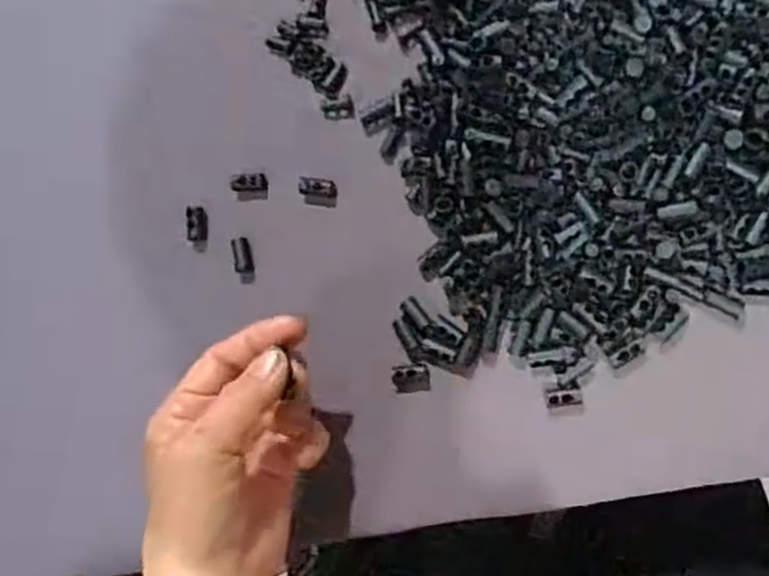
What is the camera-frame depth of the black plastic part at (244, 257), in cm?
40.6
